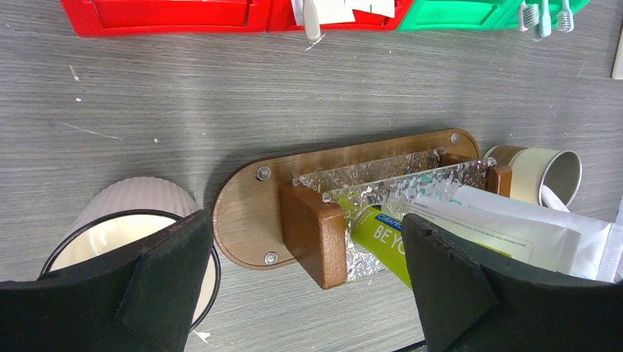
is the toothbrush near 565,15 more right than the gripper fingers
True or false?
true
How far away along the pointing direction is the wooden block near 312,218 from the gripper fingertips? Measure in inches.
About 1.3in along the axis.
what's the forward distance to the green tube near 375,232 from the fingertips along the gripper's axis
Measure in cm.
2.9cm forward.
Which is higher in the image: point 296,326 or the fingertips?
In the image, the fingertips appear higher than point 296,326.
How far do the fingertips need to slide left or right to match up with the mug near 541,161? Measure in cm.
Should be 25.7cm to the right.
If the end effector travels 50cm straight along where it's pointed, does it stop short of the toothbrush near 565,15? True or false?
false
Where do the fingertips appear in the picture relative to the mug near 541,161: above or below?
In the picture, the fingertips are below the mug near 541,161.
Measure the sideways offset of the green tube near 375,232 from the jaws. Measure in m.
From here, 0.046m to the right.
